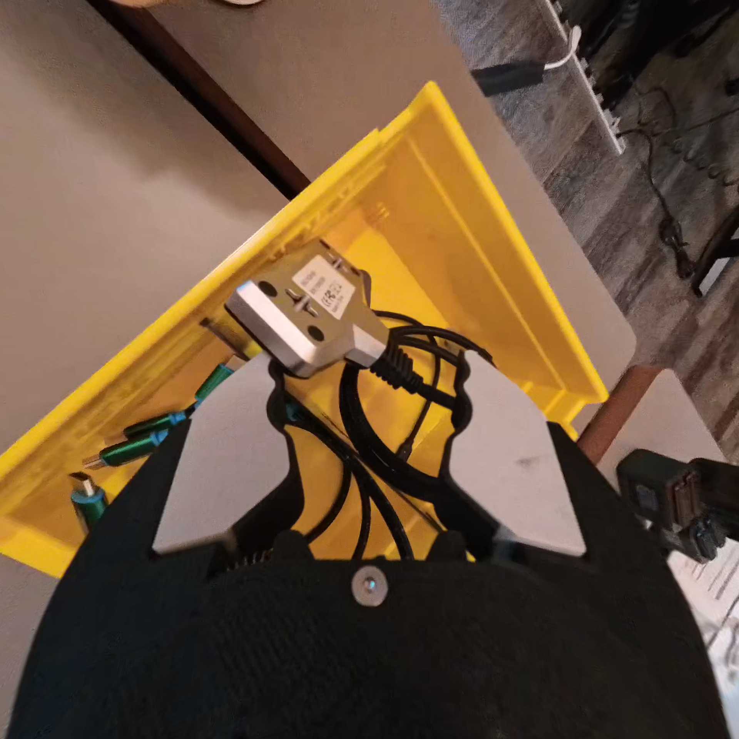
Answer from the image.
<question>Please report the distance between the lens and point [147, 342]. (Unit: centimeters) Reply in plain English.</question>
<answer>The z-distance from the camera to point [147, 342] is 11.4 centimeters.</answer>
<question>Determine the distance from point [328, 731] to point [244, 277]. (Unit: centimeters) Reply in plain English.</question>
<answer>distance from point [328, 731] to point [244, 277] is roughly 14.0 centimeters</answer>
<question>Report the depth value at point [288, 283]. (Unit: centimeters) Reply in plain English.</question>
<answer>As far as I can tell, point [288, 283] is 12.0 centimeters from the camera.</answer>
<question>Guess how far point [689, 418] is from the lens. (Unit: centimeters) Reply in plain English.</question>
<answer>Point [689, 418] sits 40.3 centimeters from the camera.</answer>
